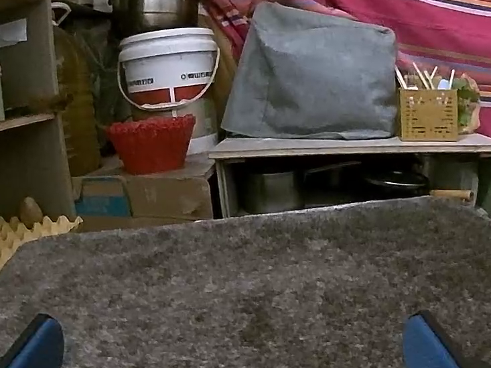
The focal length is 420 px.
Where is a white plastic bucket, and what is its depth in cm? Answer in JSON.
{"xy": [170, 70], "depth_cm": 112.9}
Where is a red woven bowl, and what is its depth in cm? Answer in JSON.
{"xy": [153, 143], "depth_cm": 97.9}
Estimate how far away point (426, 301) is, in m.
0.377
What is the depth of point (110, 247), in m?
0.584
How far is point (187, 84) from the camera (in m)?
1.151
